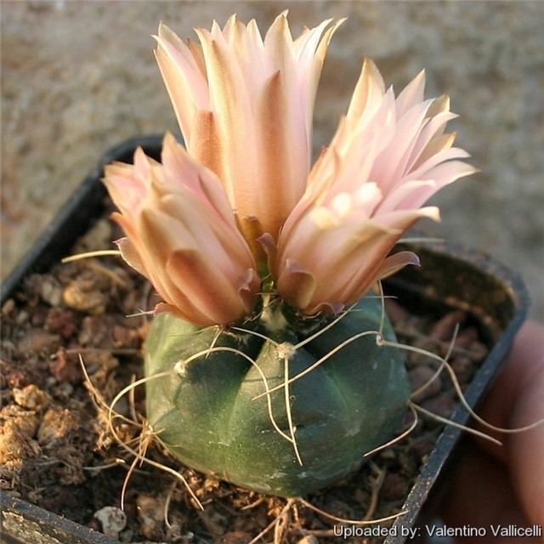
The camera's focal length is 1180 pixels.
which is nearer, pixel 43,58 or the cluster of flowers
cluster of flowers
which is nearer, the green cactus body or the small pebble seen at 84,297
green cactus body
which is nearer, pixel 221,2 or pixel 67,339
pixel 67,339
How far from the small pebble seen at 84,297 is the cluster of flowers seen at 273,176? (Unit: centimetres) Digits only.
5.2
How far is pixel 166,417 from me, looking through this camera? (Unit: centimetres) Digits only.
15.3
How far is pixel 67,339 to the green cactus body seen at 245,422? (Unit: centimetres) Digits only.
4.3
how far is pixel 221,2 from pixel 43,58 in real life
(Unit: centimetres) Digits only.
3.7
